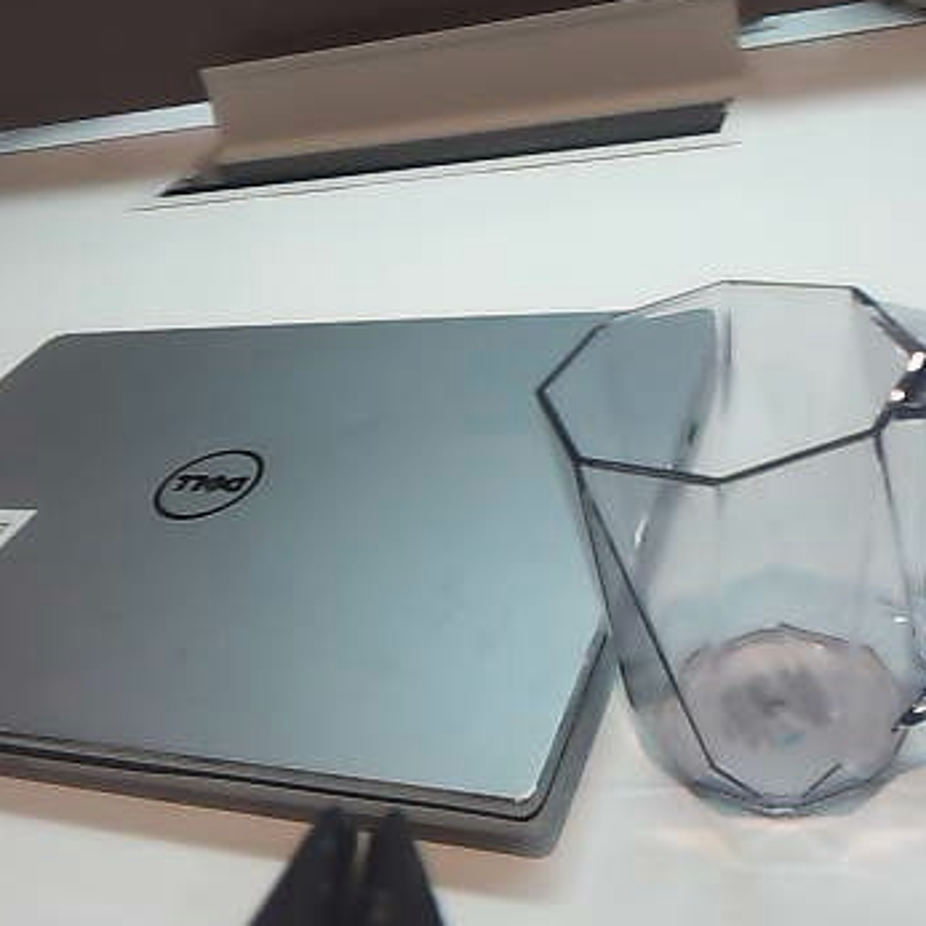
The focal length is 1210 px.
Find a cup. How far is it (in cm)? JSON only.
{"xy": [783, 556], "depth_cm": 23.9}
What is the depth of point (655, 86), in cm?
74.7
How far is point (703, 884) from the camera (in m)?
0.271
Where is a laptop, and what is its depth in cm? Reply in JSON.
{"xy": [185, 556], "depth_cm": 39.5}
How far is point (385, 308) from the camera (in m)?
0.571
